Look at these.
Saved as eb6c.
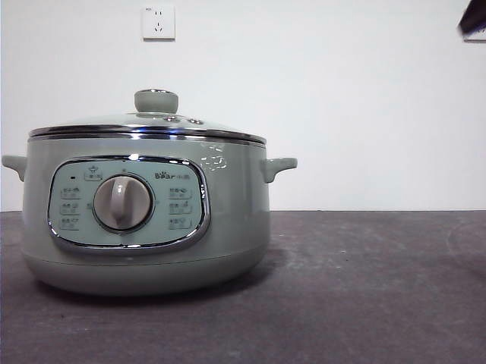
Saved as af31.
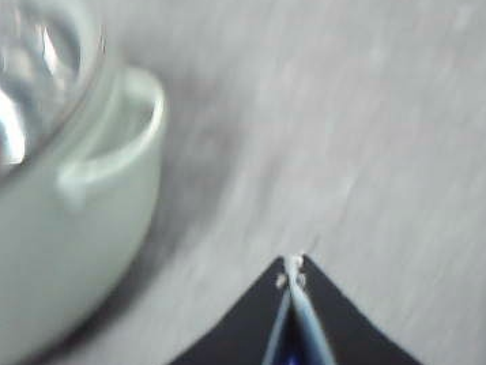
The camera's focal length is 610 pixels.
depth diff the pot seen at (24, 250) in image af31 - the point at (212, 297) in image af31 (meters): -0.082
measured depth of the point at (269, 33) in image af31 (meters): 0.533
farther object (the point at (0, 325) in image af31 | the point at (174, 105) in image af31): point at (174, 105) in image af31
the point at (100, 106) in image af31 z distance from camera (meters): 0.315
